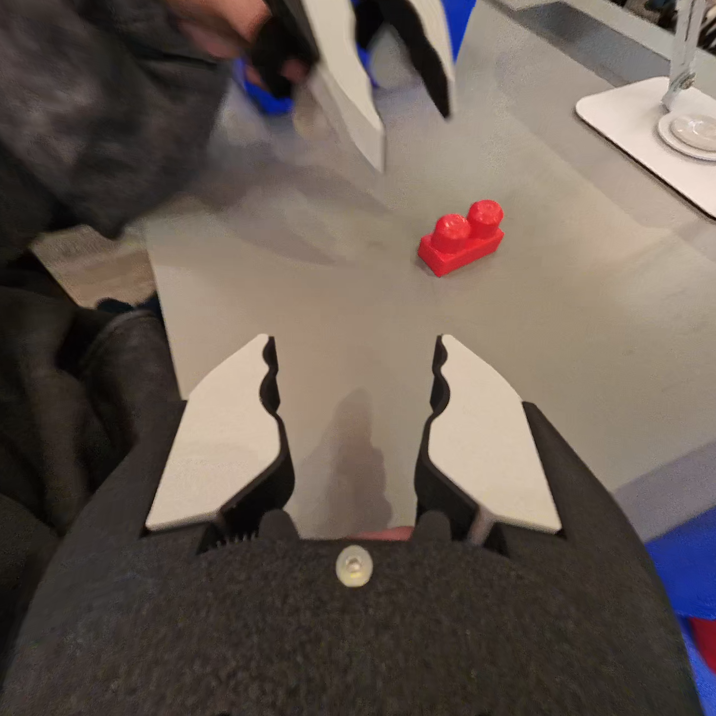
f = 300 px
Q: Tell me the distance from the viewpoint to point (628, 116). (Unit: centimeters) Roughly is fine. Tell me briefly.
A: Close to 34 cm.
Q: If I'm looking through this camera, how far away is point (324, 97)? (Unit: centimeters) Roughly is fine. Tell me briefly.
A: Roughly 16 cm from the viewpoint.
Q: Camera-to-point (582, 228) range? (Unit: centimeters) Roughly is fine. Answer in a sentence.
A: It's about 28 cm away.
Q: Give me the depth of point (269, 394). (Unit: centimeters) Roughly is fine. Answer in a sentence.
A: The depth is 10 cm.
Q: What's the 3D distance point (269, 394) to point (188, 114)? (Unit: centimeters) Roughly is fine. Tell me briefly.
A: ~27 cm
